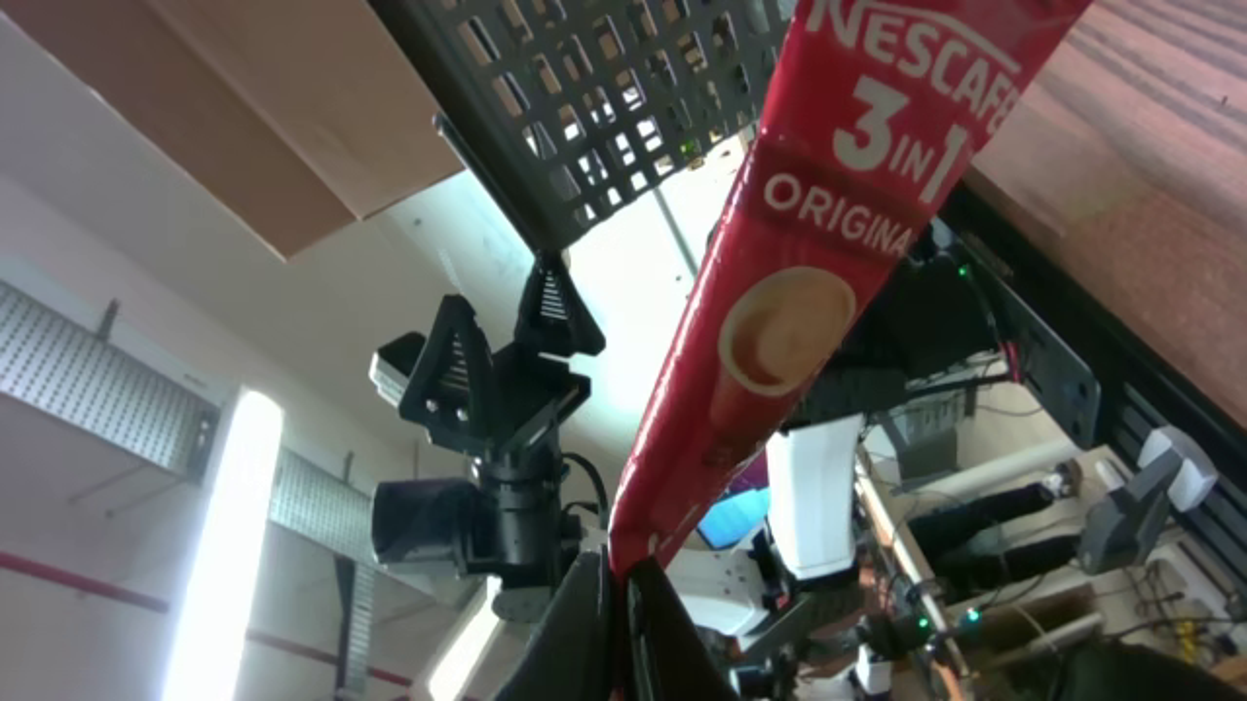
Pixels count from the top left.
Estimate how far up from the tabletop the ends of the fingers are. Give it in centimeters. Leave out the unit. 20.5
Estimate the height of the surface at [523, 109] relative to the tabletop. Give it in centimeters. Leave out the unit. 22.7
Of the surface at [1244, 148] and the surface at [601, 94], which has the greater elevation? surface at [601, 94]
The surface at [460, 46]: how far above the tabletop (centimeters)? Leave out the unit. 24.0
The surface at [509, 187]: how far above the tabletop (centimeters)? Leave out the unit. 25.9
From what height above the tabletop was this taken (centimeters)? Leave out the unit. 17.7
